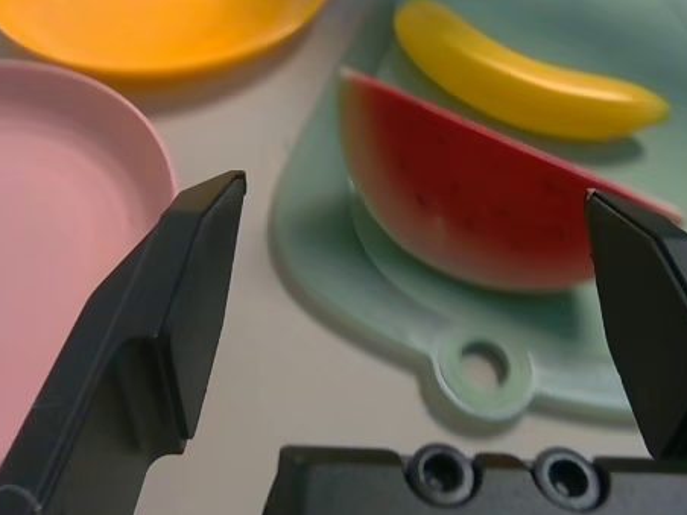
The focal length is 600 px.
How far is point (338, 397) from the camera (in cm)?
19.7
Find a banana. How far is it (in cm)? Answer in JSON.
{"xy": [544, 99], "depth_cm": 26.0}
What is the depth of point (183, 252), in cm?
9.3
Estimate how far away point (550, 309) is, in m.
0.217
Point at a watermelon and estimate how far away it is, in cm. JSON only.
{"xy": [471, 199], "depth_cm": 20.1}
